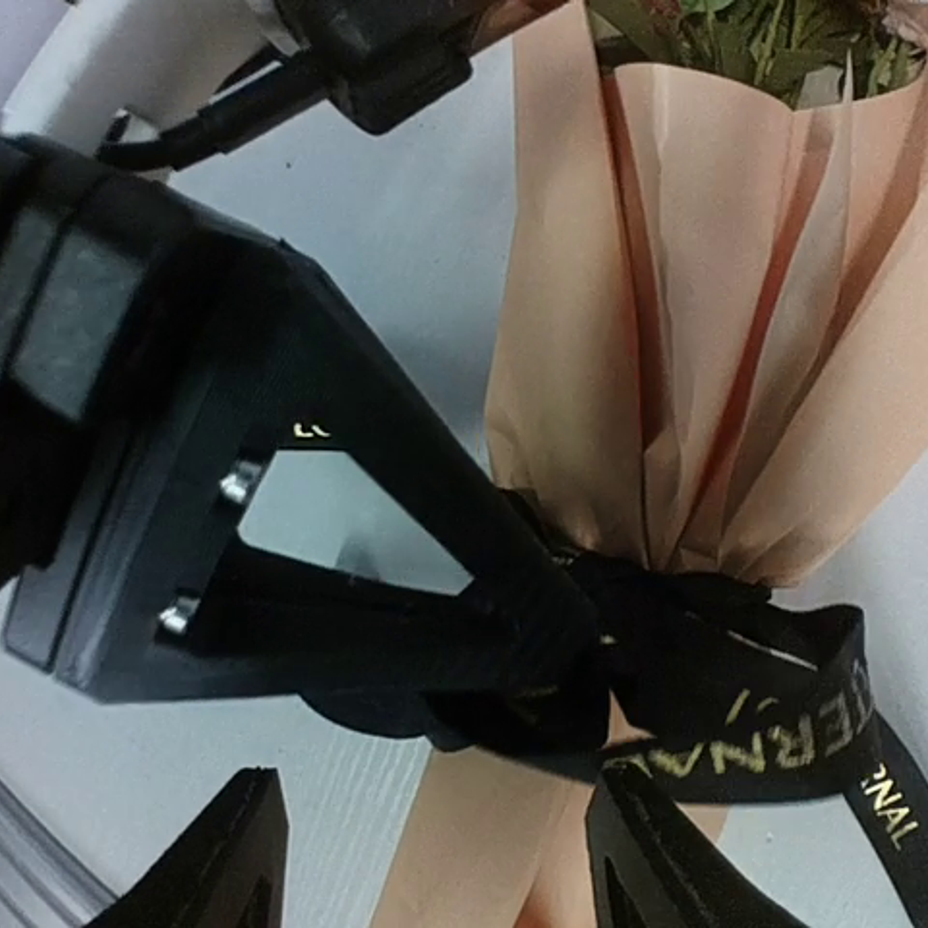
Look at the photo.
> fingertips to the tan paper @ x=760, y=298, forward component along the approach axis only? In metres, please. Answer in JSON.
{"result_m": 0.059}
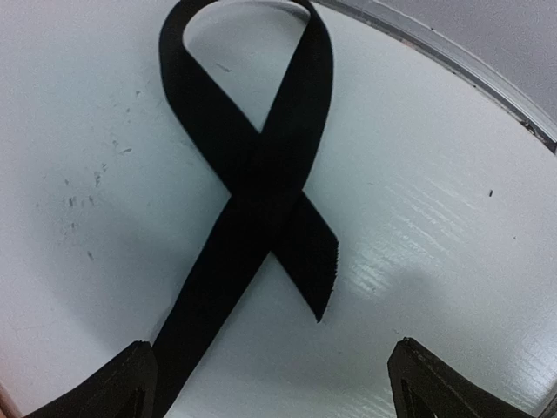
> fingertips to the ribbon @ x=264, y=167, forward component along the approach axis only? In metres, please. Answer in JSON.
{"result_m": 0.058}
